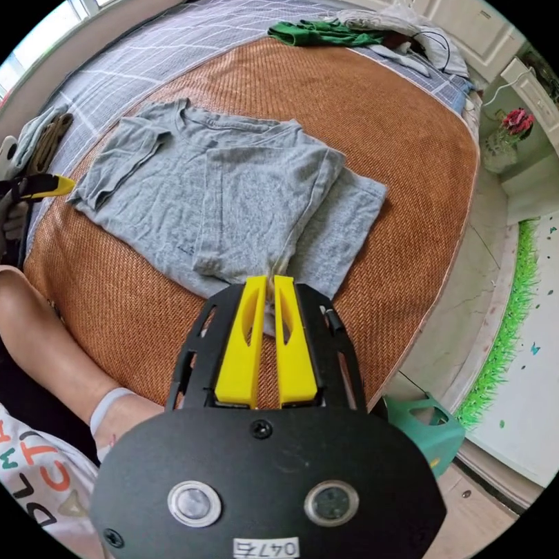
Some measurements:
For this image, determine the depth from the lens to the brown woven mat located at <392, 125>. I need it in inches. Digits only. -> 11.1
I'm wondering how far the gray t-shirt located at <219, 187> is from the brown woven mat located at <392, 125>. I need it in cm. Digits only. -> 36.5
